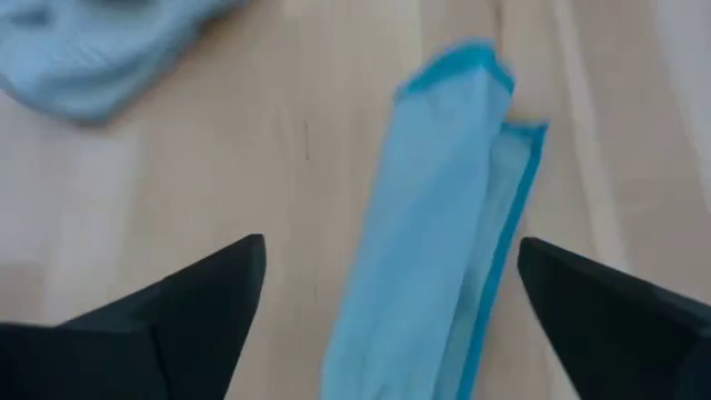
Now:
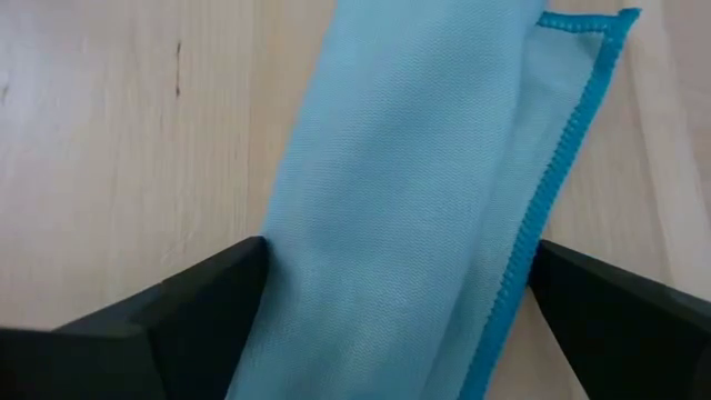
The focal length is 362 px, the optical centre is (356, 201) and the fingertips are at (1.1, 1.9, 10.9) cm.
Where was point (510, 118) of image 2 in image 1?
[484, 193]
